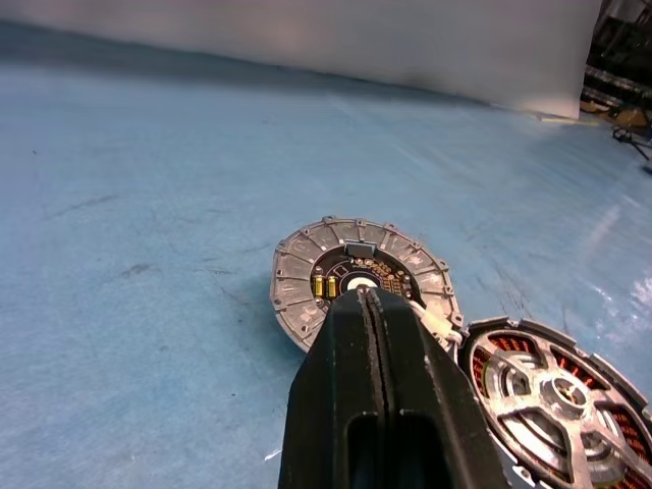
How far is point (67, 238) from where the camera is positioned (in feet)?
0.643

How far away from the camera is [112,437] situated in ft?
0.444

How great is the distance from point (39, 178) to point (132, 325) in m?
0.118

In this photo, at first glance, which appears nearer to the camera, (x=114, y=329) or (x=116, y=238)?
(x=114, y=329)

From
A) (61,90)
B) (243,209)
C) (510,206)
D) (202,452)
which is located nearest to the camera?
(202,452)

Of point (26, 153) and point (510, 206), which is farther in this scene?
point (510, 206)

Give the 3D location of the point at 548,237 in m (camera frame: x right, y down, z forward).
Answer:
(0.214, -0.008, 0.382)

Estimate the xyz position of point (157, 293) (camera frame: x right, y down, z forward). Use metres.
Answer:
(-0.079, 0.023, 0.187)

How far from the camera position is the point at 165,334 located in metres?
0.172

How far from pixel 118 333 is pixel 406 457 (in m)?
0.142

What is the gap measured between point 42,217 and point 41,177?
36mm

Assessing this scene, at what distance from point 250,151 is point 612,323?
309 millimetres

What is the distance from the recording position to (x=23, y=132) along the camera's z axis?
0.819 ft

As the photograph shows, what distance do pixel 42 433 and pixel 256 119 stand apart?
1.022 ft

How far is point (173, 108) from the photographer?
342 millimetres

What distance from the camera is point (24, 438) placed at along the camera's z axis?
5.01 inches

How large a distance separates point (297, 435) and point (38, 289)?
0.522 feet

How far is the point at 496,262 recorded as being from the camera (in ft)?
1.022

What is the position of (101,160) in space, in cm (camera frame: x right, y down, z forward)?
(-14.3, -5.5, 25.4)

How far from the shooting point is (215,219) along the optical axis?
0.244m

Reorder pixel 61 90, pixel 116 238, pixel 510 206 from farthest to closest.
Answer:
pixel 510 206, pixel 61 90, pixel 116 238

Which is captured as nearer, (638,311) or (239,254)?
(239,254)

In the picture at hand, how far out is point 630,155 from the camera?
83.4 centimetres
